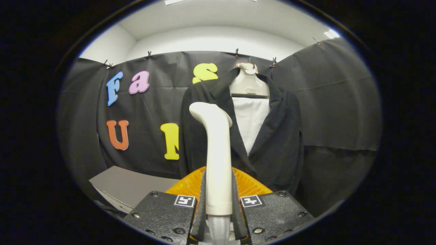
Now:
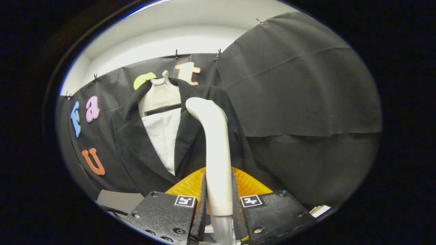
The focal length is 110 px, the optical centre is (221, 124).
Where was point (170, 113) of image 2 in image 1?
[259, 100]
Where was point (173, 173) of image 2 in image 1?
[247, 157]
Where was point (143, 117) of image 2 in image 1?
[233, 97]
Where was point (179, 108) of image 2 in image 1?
[264, 99]
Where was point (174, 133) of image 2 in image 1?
[262, 118]
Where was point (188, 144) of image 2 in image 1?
[273, 130]
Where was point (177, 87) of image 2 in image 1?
[263, 81]
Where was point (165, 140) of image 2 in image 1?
[250, 123]
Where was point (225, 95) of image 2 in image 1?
[296, 100]
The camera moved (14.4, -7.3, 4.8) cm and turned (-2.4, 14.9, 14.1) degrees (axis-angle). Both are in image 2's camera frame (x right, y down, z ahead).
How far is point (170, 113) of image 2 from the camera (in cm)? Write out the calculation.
Same point in image 1: (259, 100)
Lens distortion: too large to triangulate
Depth by eye: about 26.4 cm
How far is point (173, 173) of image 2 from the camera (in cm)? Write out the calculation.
Same point in image 1: (247, 157)
Lens distortion: too large to triangulate
Depth by eye: about 24.3 cm
